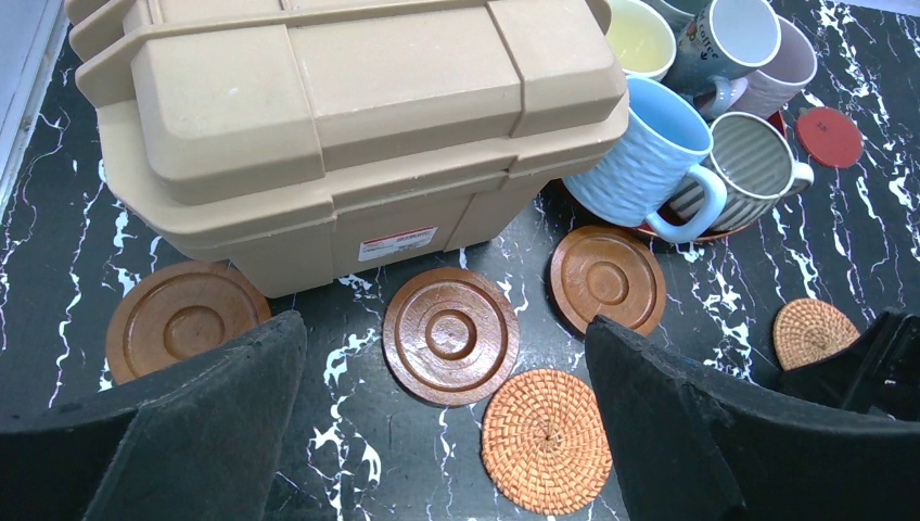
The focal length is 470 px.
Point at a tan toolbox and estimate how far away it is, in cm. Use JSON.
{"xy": [336, 135], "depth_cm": 18.2}
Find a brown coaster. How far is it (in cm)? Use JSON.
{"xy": [451, 333], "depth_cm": 37.5}
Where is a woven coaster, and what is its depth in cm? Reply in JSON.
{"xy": [547, 460], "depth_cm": 35.6}
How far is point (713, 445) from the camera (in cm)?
7.7
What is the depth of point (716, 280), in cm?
44.4
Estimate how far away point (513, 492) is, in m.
0.344
